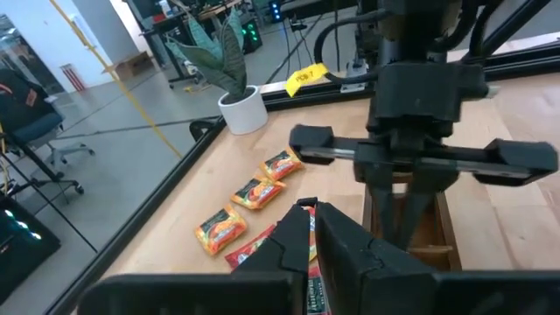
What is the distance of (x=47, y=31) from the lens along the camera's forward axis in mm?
4773

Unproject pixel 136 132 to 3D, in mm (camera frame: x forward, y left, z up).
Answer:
(3396, 1751, 339)

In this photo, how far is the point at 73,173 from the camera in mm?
2987

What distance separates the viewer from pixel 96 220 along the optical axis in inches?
83.71

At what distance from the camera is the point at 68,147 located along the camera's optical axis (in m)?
3.422

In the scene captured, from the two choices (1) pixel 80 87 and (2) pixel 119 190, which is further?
(1) pixel 80 87

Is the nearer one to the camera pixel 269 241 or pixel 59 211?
pixel 269 241

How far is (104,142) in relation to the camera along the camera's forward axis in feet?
11.435

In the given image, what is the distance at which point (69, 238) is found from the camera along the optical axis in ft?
6.668

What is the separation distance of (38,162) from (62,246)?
1258mm

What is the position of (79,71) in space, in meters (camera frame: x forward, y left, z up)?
(5.249, 3.803, 1.673)

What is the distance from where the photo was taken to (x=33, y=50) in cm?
476.7

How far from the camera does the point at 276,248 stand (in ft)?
0.227

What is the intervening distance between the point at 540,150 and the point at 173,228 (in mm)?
434

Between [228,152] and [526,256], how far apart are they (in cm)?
47.2

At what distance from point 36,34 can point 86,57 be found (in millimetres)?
723

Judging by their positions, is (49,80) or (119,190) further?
(49,80)

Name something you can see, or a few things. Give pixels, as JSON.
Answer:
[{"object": "red sachet", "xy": [314, 273]}]
